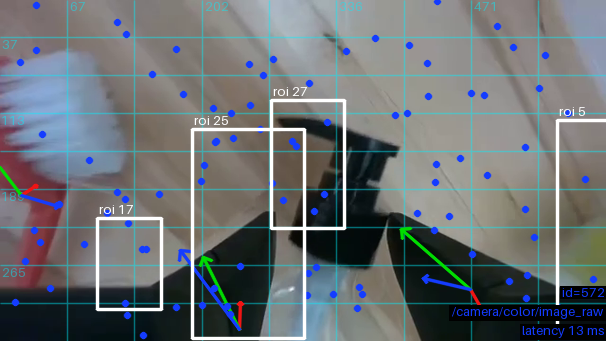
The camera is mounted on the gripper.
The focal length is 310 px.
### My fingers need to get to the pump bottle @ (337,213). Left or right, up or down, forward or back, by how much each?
right 1 millimeter; up 6 millimeters; back 3 millimeters

